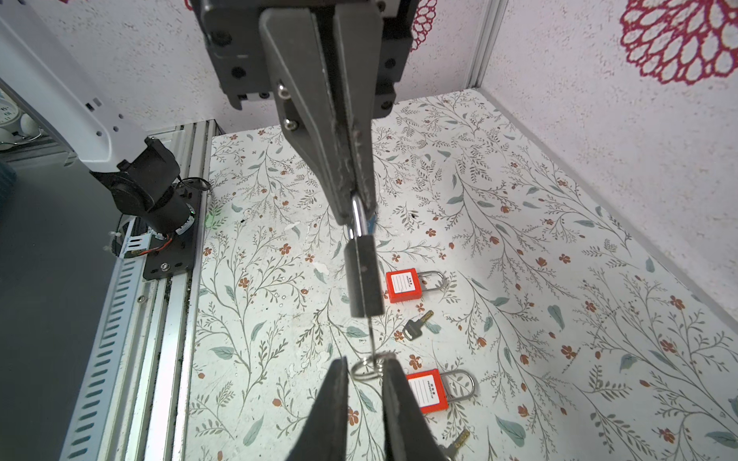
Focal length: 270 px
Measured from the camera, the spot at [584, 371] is 34.1 centimeters away.
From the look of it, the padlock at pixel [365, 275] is 9.9 centimeters from the camera.
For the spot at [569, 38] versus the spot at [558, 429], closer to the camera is the spot at [558, 429].
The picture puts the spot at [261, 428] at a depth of 30.8 centimeters.
